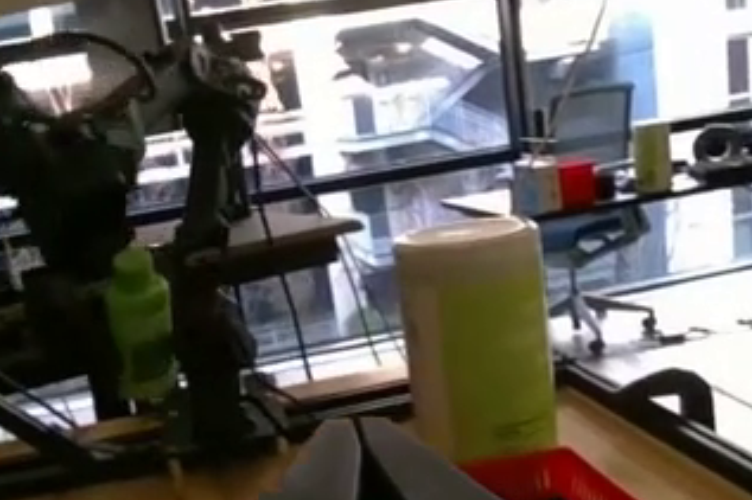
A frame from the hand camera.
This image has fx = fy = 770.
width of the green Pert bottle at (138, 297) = 4.0 cm
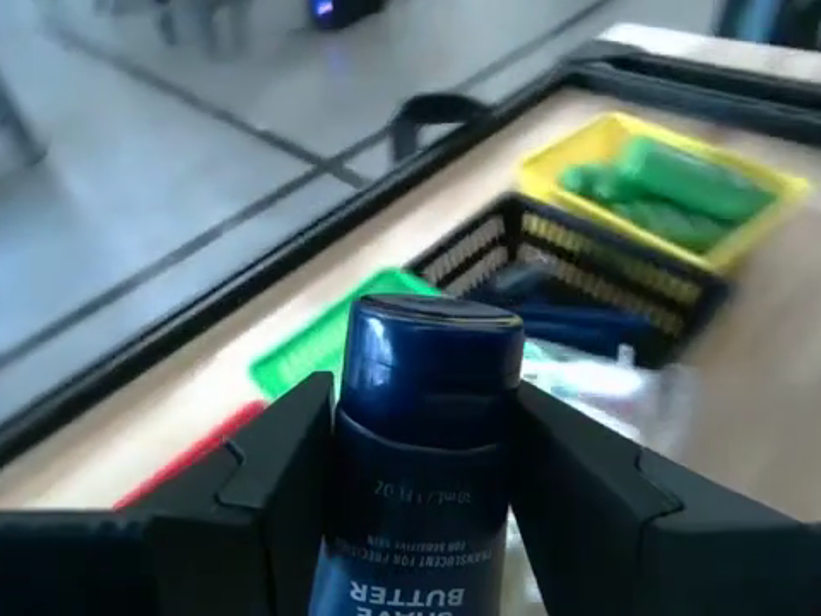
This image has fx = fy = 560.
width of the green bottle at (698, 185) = 3.4 cm
